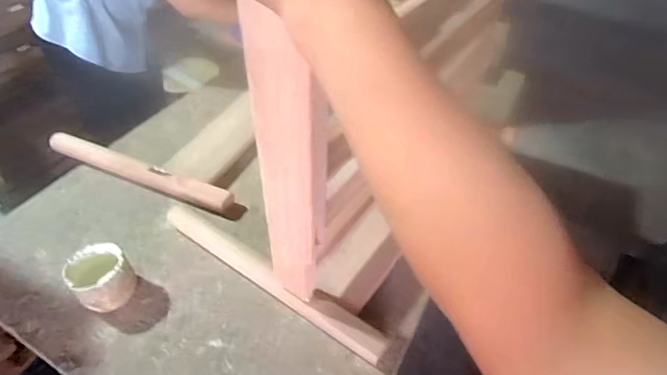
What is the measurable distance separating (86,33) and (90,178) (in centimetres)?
43.4

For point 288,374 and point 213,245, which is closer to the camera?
point 288,374

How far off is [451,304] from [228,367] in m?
0.490

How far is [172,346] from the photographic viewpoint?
63.0 cm

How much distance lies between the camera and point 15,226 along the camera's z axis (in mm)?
804

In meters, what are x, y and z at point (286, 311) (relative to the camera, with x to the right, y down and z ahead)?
(-0.079, 0.207, 0.679)

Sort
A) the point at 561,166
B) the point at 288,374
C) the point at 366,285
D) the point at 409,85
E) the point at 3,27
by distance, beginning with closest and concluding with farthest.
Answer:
the point at 409,85
the point at 288,374
the point at 366,285
the point at 3,27
the point at 561,166

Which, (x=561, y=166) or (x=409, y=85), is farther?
(x=561, y=166)

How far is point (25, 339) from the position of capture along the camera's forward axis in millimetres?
639

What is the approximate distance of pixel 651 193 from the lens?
185.2 cm

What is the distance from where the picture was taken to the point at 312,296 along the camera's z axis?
64.0cm

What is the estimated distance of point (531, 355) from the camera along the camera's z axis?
18.9cm

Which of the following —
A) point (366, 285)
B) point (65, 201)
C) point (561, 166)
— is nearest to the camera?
point (366, 285)

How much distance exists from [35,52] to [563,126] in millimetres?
2293

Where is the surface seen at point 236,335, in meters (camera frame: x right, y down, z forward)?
(-0.154, 0.236, 0.647)

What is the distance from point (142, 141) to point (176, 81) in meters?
0.906

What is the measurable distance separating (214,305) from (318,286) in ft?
0.598

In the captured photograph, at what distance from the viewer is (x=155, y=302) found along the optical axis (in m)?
0.686

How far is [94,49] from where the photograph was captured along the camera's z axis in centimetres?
110.5

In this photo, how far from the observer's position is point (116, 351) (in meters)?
0.626

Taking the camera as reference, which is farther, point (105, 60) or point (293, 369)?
point (105, 60)

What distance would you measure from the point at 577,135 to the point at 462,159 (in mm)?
2118

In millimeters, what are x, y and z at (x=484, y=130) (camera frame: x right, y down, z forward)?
(84, -32, 227)
